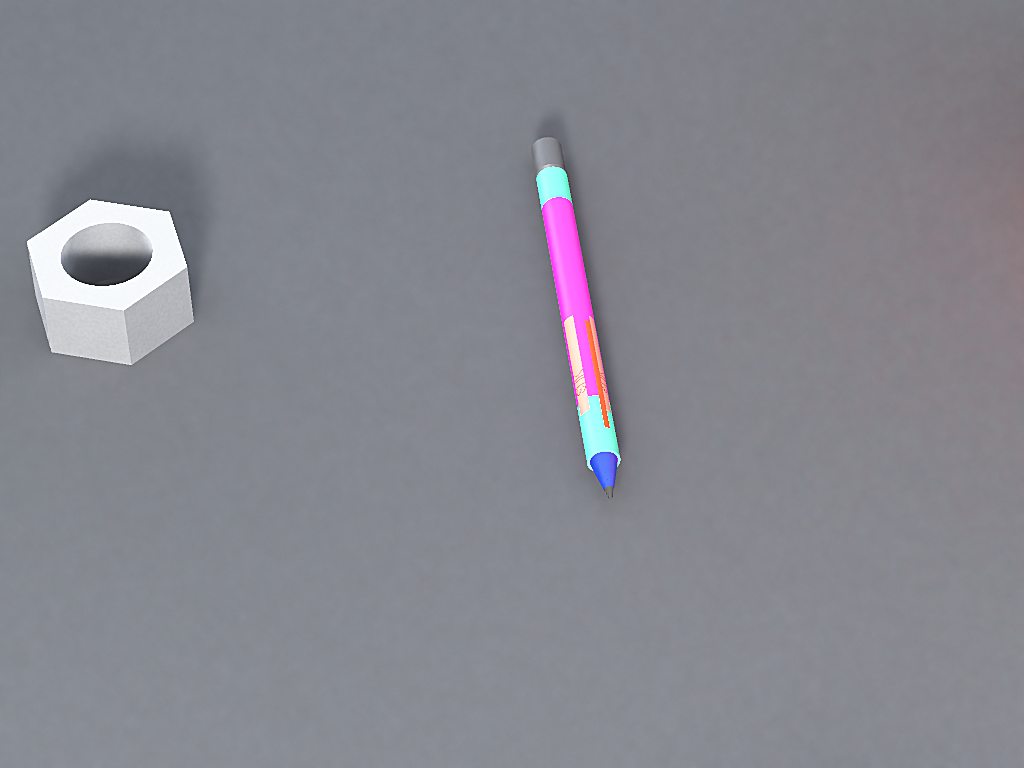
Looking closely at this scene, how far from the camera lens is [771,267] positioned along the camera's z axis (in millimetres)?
827

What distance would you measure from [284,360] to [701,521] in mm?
102

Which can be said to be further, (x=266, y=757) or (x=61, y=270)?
(x=61, y=270)

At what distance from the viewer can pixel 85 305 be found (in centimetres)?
80.1

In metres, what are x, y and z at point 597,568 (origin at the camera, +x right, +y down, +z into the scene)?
(0.018, 0.038, 0.766)

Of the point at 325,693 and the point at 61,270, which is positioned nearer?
the point at 325,693

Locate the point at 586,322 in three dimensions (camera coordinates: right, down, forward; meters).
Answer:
(0.016, -0.013, 0.807)

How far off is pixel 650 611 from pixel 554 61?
0.572 feet

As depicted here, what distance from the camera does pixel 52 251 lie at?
0.81 metres

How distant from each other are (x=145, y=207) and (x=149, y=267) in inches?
1.65

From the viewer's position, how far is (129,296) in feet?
2.63

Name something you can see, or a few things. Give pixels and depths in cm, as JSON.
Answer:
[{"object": "nut", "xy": [105, 255], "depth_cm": 82.5}]

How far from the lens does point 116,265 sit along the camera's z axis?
82.8 cm

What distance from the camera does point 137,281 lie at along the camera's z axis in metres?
0.81

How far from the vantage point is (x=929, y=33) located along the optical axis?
88.2 cm

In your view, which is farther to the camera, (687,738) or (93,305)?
(93,305)

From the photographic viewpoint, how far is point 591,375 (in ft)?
2.61

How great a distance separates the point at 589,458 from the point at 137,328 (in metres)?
0.10
